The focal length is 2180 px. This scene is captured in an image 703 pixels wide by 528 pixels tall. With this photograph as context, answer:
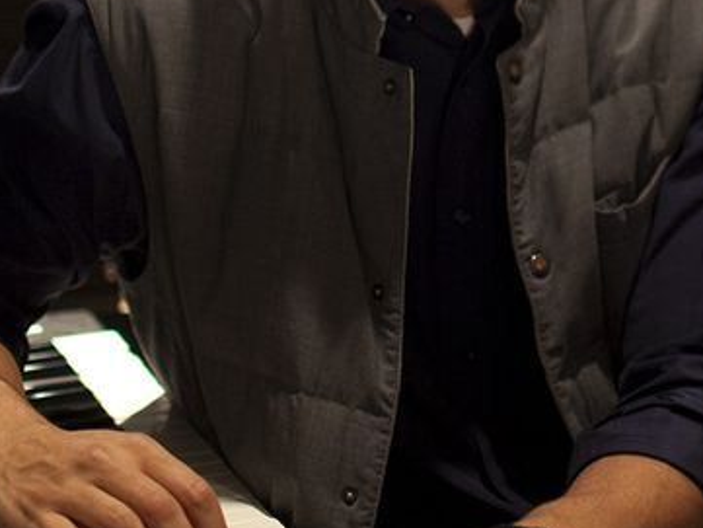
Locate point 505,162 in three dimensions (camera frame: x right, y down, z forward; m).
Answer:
(0.12, -0.08, 1.75)

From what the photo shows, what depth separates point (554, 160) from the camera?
5.67 ft

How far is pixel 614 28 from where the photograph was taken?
1.76m

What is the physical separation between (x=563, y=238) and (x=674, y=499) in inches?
10.1

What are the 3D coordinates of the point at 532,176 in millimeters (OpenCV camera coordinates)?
(144, -70, 1728)

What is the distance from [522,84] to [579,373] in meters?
0.24

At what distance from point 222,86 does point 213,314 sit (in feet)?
0.61

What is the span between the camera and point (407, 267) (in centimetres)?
176

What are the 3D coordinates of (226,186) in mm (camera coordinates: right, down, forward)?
(-101, -64, 1772)

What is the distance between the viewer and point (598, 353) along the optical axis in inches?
69.7

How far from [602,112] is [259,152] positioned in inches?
11.0

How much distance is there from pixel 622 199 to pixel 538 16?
16 cm

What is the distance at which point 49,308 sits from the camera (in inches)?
87.6

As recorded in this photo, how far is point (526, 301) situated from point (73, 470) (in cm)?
49

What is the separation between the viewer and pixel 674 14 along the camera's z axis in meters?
1.77

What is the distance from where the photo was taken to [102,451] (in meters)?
1.42

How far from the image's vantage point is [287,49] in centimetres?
176

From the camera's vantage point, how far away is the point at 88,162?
70.0 inches
